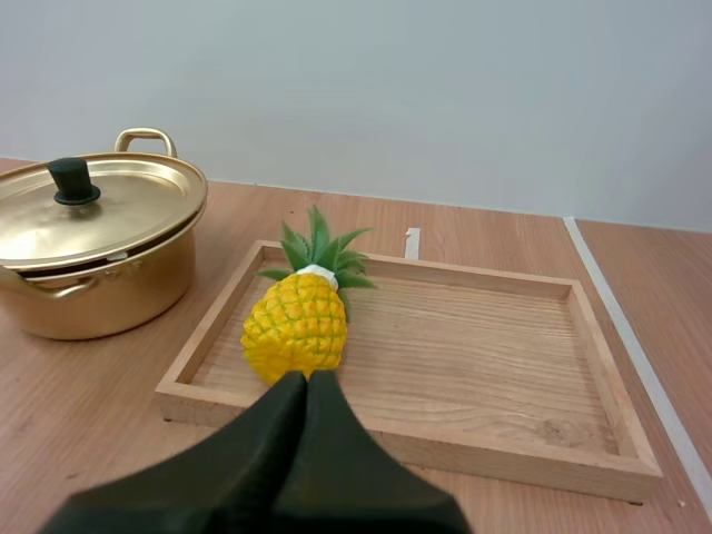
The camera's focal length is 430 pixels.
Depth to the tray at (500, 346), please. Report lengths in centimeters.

29.4 centimeters

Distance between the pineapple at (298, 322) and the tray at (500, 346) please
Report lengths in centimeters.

14.8 centimeters

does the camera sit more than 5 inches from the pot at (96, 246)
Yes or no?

yes

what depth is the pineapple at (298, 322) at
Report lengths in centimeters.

22.5 centimeters

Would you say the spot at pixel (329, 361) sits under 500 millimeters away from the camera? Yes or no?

yes

